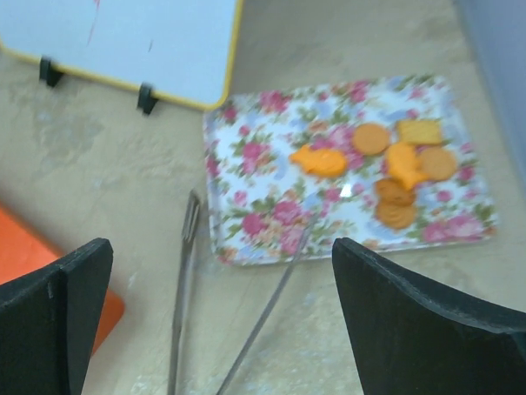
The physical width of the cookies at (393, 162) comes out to 3.7cm.
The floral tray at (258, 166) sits 44.2cm from the camera.
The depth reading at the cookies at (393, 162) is 41.0cm.
